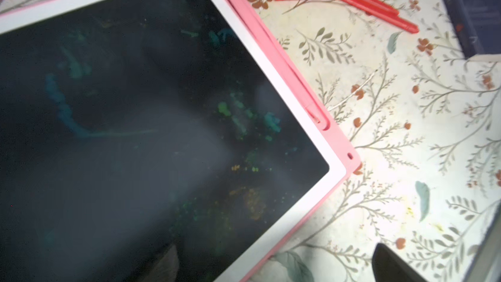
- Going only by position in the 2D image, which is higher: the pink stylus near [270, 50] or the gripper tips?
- the pink stylus near [270, 50]
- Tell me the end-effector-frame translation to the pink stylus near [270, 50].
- 2 millimeters to the left; 76 millimeters up; 96 millimeters forward
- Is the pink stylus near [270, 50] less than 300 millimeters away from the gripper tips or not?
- yes
